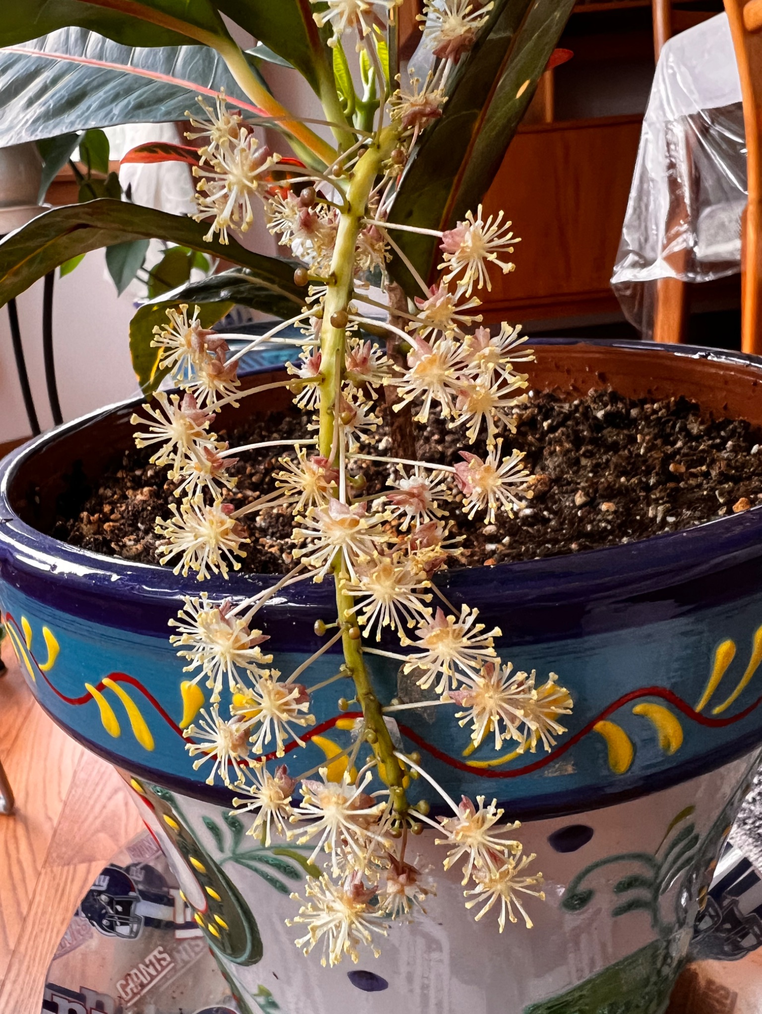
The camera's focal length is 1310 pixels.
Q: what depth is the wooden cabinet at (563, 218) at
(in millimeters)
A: 2063 millimeters
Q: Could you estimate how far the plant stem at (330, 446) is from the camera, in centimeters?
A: 41.7 centimeters
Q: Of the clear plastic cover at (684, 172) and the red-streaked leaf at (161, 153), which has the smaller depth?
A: the red-streaked leaf
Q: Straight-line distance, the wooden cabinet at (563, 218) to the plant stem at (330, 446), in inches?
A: 68.1 inches
